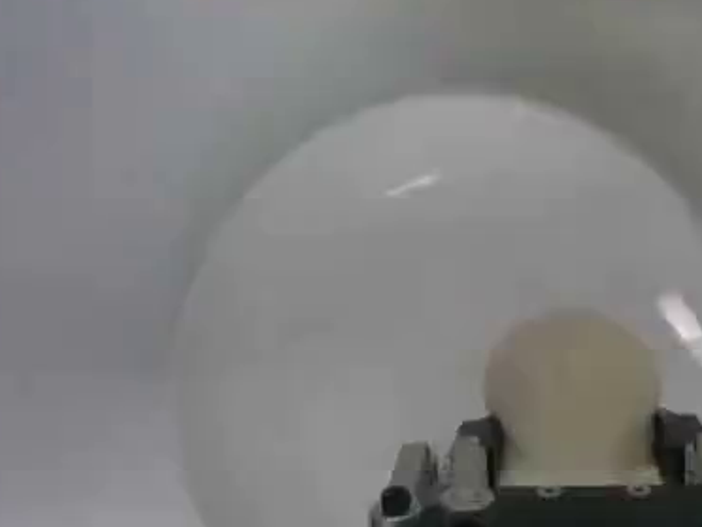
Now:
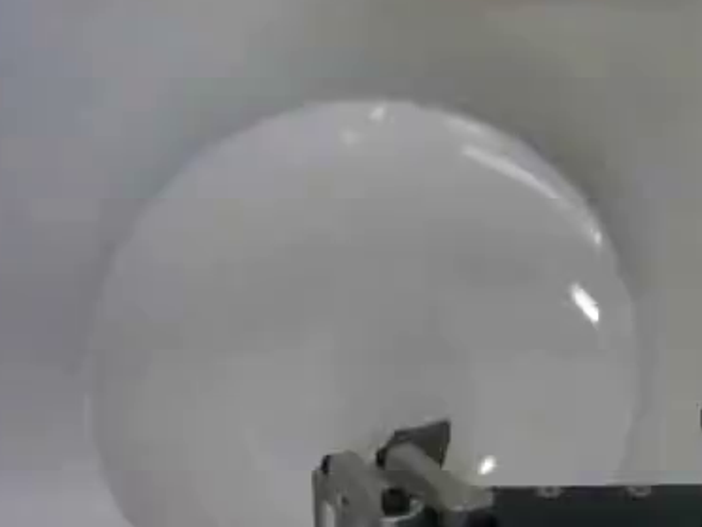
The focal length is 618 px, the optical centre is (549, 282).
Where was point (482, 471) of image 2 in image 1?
hidden
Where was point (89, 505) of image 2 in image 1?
[162, 507]
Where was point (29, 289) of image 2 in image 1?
[112, 280]
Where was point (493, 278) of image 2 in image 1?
[584, 289]
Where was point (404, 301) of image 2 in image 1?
[491, 309]
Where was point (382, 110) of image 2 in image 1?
[481, 106]
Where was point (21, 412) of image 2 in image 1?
[99, 407]
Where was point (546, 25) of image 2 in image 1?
[650, 22]
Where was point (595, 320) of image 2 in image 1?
[688, 338]
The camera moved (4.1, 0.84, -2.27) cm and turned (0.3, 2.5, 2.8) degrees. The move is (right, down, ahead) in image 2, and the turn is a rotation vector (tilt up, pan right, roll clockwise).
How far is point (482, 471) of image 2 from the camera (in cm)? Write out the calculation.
In image 1: hidden, so can't triangulate
Depth by eye ≈ 39.4 cm
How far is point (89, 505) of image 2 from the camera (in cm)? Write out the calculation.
In image 1: (162, 507)
Lens distortion: too large to triangulate
Depth by eye ≈ 33.6 cm
